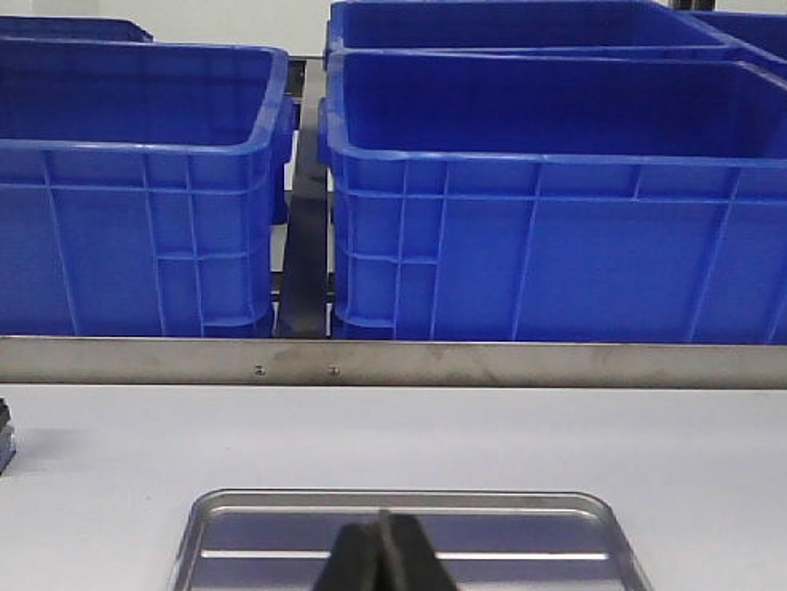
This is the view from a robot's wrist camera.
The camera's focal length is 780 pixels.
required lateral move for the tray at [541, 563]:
right
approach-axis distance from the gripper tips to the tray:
26 cm
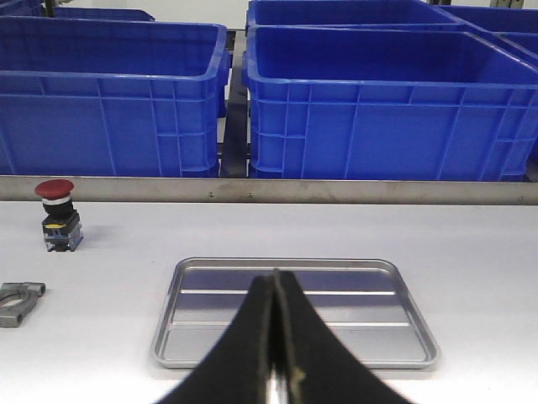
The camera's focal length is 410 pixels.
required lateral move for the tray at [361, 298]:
right
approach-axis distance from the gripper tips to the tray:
25 cm
